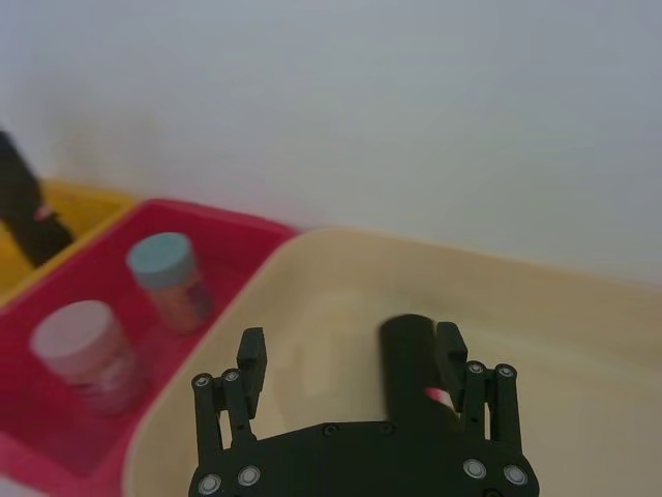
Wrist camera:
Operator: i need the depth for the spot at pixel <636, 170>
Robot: ~228 mm
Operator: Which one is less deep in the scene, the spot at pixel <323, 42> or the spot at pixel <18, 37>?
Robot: The spot at pixel <323, 42>
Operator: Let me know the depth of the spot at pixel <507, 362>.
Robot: ~307 mm
